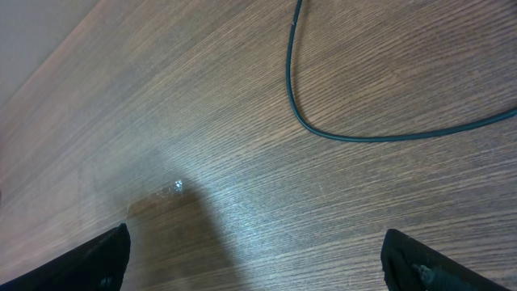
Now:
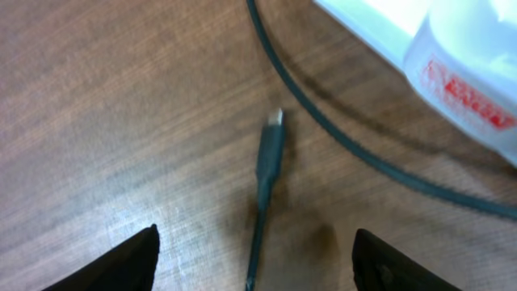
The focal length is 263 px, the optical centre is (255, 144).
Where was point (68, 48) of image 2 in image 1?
out of view
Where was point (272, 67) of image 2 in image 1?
out of view
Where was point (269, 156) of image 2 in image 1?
out of view
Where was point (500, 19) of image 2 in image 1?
out of view
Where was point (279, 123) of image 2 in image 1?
out of view
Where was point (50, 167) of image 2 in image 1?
[200, 14]
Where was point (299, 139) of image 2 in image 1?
out of view
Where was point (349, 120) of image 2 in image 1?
out of view
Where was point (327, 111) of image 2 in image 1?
out of view
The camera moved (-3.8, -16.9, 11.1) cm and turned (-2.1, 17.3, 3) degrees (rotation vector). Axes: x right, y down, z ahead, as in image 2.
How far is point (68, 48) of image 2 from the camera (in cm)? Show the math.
Same point in image 1: out of view, so can't triangulate
Estimated depth: about 16.2 cm
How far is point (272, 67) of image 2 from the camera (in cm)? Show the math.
Same point in image 1: out of view, so can't triangulate
Estimated depth: about 12.8 cm
